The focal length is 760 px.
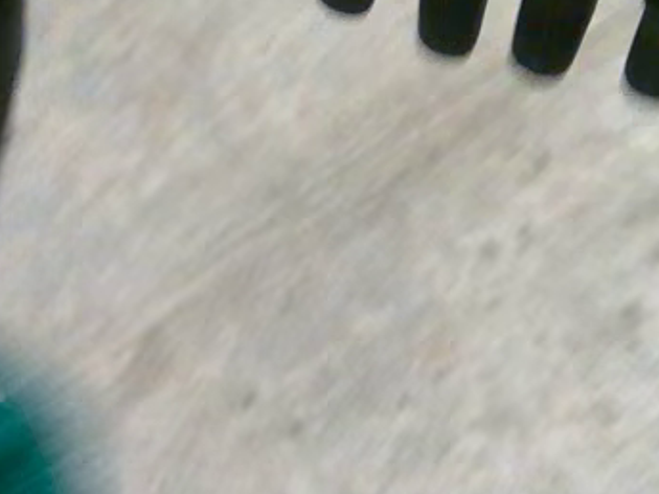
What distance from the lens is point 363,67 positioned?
1.987ft

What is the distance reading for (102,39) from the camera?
656 mm

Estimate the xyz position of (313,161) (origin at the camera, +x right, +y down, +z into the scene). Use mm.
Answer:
(-13, -65, 587)

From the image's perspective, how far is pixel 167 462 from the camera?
20.90 inches

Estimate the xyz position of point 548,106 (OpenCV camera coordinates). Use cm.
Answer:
(16.2, -10.4, 57.0)

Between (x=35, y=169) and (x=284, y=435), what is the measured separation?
306 mm

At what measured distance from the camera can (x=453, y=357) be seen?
523 millimetres

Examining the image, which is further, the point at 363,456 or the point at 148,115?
the point at 148,115

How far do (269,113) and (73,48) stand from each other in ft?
0.62

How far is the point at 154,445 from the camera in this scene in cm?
53.7

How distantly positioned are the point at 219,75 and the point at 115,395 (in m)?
0.27

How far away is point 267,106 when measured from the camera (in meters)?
0.61

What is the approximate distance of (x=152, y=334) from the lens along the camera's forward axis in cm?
56.4

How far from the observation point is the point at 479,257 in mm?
542

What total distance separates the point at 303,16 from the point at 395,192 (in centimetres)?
17.4

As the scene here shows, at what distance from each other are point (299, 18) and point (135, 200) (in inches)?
7.86

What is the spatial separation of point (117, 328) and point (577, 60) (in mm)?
401

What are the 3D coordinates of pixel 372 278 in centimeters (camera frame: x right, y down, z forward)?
(3.1, 2.3, 55.0)

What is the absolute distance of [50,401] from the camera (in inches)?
22.08
